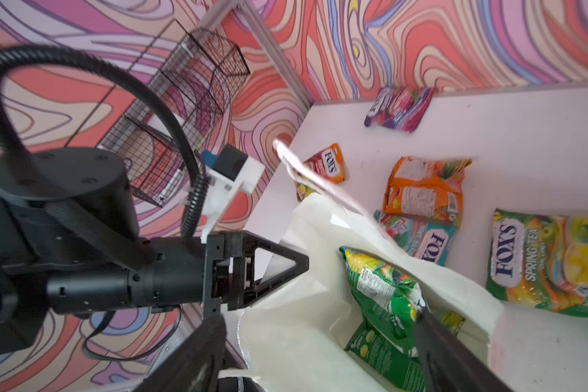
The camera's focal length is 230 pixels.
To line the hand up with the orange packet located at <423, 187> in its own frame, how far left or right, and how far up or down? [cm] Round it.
It's 20 cm to the right and 9 cm down in the gripper's frame.
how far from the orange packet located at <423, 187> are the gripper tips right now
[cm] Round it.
About 39 cm.
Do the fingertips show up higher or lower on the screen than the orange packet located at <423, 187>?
In the image, the fingertips appear lower than the orange packet located at <423, 187>.
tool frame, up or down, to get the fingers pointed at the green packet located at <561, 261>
In the gripper frame, the vertical direction toward the green packet located at <561, 261> is down.
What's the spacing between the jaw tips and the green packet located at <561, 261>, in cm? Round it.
My estimate: 38 cm.
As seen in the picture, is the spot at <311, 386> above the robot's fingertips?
No.
